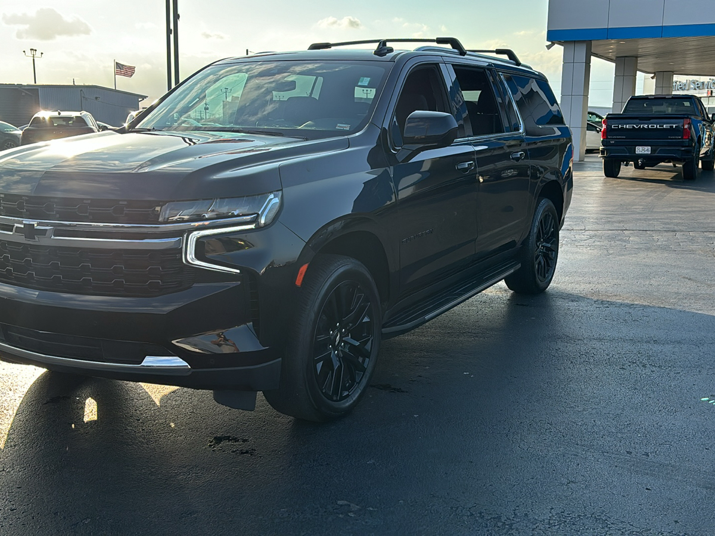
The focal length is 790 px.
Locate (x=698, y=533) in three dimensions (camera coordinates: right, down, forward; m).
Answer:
(1.29, 1.00, 2.96)

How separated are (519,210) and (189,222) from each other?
351 centimetres

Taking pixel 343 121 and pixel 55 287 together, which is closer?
pixel 55 287

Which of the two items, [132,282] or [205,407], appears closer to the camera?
[132,282]

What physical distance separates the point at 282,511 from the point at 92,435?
1.27m

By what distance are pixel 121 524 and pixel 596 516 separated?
1842mm

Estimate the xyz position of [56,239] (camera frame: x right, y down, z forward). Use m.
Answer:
(-1.28, -0.12, 3.41)

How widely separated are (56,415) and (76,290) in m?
1.06

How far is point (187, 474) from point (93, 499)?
408 millimetres

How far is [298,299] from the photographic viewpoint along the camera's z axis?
3647 millimetres

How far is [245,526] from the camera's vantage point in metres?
3.05

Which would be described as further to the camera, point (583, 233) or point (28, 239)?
point (583, 233)

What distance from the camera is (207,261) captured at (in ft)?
10.9

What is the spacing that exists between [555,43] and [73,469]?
27073mm

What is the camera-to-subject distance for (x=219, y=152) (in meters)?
3.80

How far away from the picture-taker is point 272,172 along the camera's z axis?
3.52 meters

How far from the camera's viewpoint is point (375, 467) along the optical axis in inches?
141

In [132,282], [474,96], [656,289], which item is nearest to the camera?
[132,282]

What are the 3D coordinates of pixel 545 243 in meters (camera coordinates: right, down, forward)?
(1.68, -0.22, 7.04)

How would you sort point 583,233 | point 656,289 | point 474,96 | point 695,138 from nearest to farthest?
point 474,96, point 656,289, point 583,233, point 695,138

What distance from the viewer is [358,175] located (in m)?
4.06

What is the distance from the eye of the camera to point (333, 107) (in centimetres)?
466

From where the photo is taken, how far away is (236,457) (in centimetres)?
367
